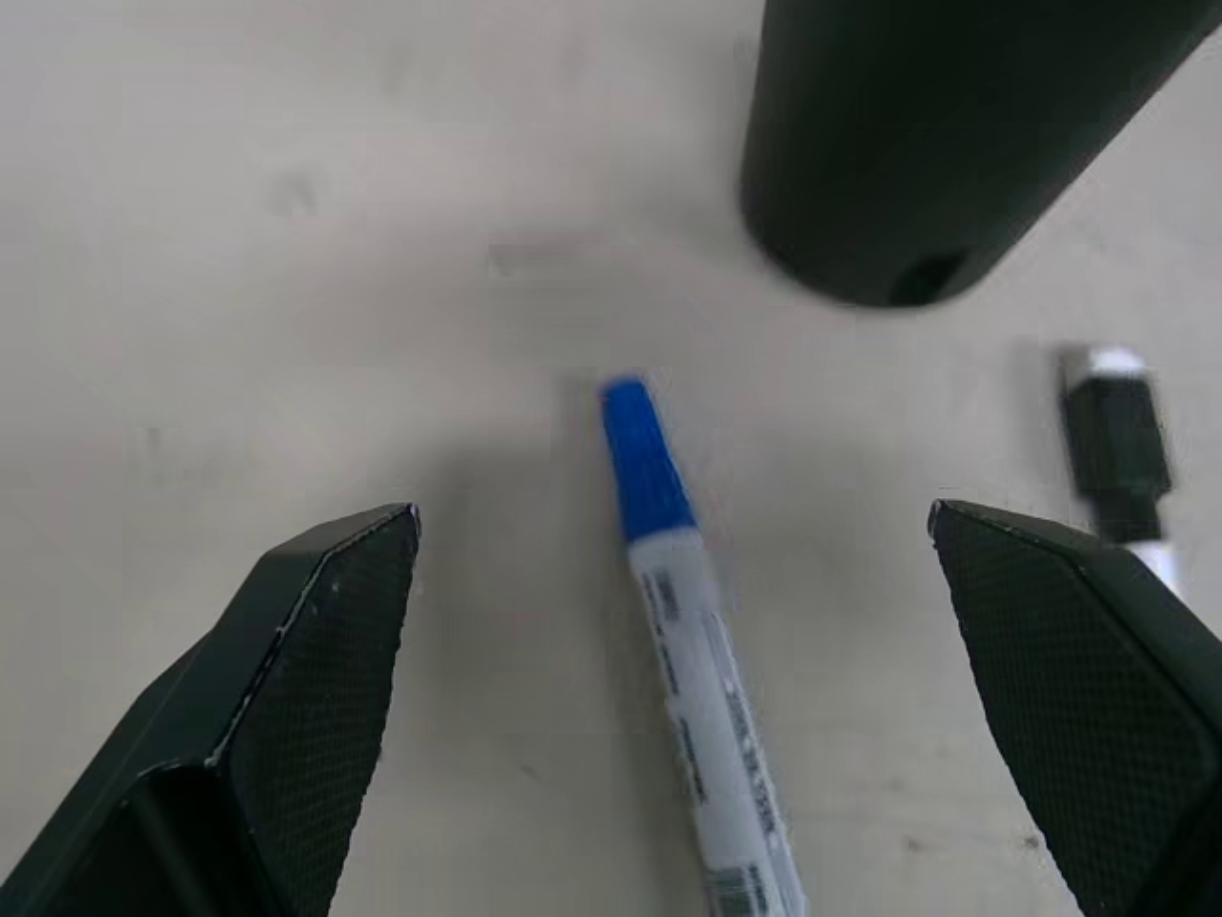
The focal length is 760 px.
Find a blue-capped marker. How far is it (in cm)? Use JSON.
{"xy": [686, 652], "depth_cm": 12.7}
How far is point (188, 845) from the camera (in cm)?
5.7
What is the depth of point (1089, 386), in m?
0.150
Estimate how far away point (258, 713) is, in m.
0.060
